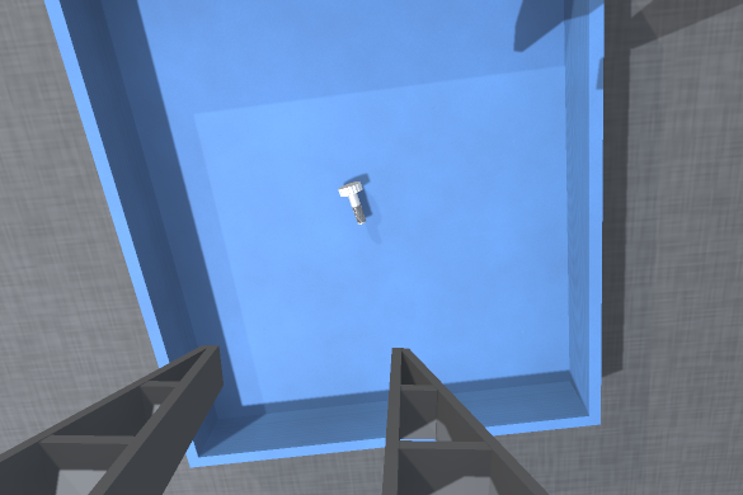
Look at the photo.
1. I need to line up with point (x=564, y=279). How far sideways, in inches? A rough figure will do.
For the fingers to line up with point (x=564, y=279), the hand should shift 4 inches right.
2. Suppose you drive the end effector forward by 5 inches. Would you still come up short of the tray located at (x=290, y=257)?
Yep.
3. Tool tip moves 3 inches along its heading. Still short of point (x=564, y=279) afterwards?
Yep.
